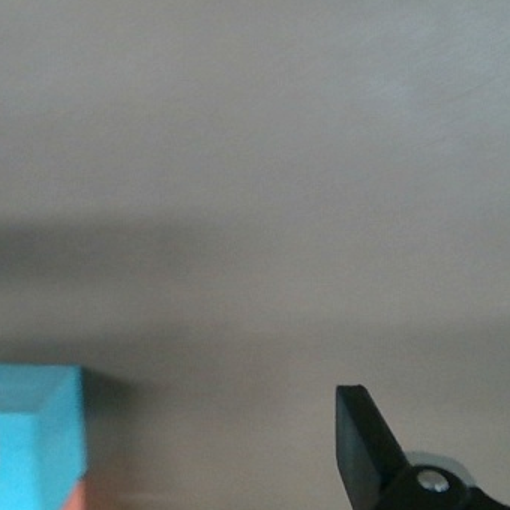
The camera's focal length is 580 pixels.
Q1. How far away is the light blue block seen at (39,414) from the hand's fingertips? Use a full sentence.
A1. Distance from the claw tips to the light blue block seen at (39,414) is estimated at 119 mm.

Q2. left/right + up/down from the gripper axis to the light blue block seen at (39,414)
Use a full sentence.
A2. To center the light blue block seen at (39,414) on the tool axis, the gripper moves 61 mm left and 53 mm down.

